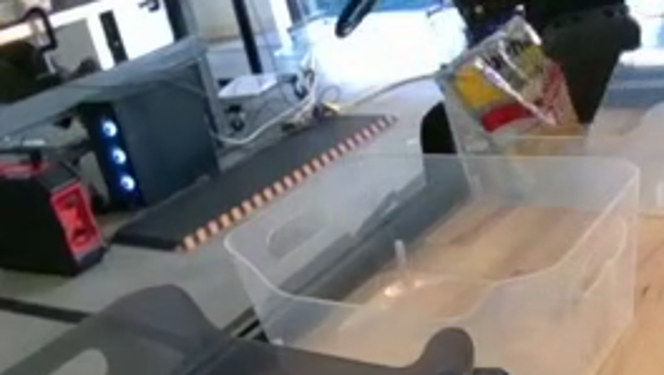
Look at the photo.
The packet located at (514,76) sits 2.0 feet from the camera.
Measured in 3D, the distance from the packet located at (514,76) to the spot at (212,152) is 9.1 feet.
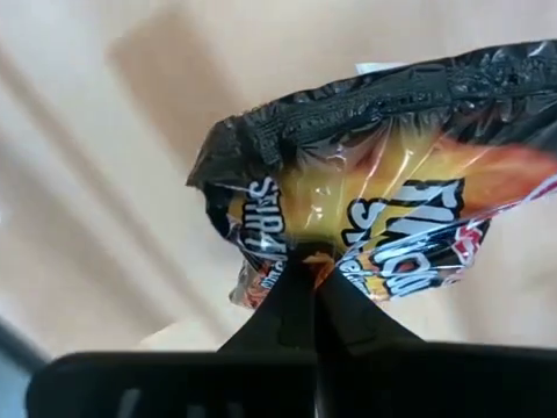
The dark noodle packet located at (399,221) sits 0.3 feet from the camera.
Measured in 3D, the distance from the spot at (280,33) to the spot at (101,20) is 0.2 feet.
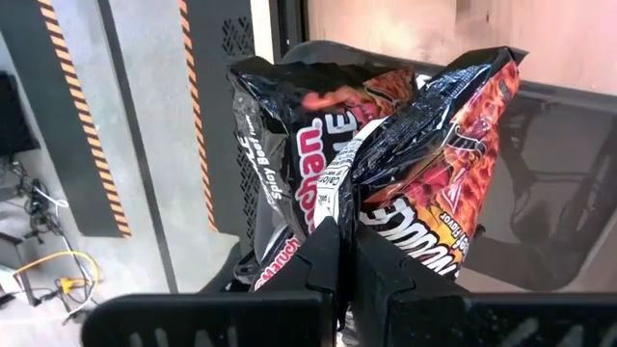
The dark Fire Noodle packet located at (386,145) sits 0.4 feet from the camera.
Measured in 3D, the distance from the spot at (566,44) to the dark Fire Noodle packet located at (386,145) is 0.4 feet.
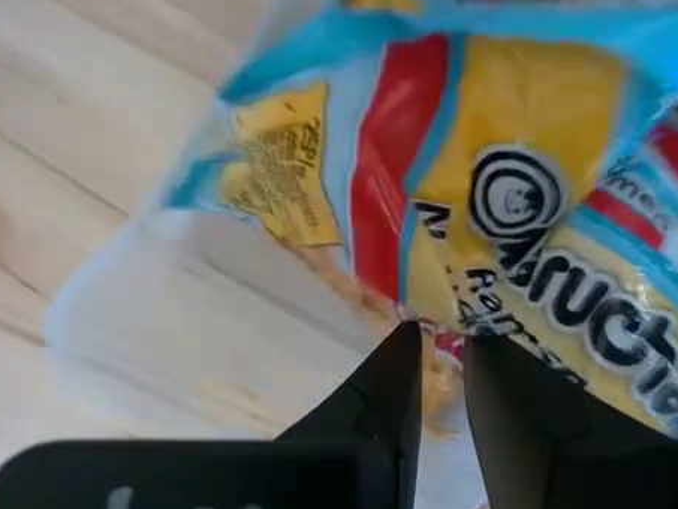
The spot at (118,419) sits 0.8 feet from the camera.
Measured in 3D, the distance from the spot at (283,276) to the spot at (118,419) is 0.3 feet.
